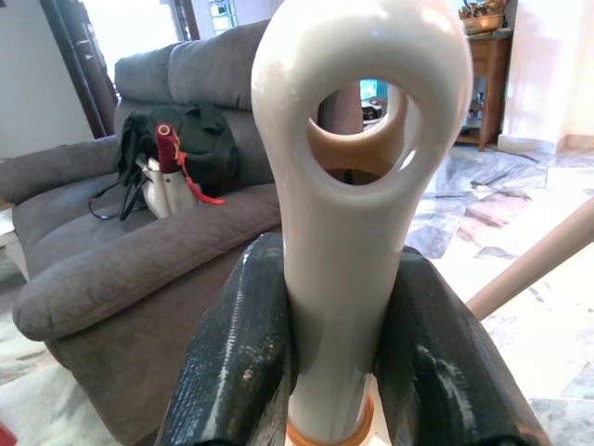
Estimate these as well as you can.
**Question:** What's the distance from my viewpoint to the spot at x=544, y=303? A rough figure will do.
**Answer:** It's about 1.13 meters away.

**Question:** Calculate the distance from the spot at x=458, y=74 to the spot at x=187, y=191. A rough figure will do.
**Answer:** Straight line: 0.91 meters.

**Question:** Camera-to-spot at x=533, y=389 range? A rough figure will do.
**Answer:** The depth is 0.90 meters.

